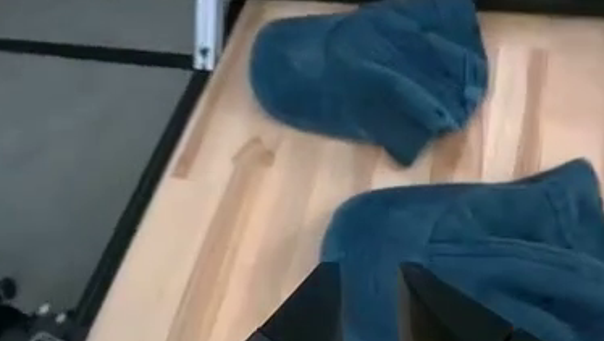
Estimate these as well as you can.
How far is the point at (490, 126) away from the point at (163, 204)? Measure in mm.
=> About 293 mm, straight-line.
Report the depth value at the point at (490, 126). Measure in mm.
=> 451 mm from the camera.
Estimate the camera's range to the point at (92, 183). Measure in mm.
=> Looks like 1703 mm.
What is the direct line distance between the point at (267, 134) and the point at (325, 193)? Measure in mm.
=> About 86 mm apart.
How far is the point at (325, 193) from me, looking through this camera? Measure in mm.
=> Close to 446 mm.
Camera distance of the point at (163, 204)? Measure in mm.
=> Depth: 470 mm.
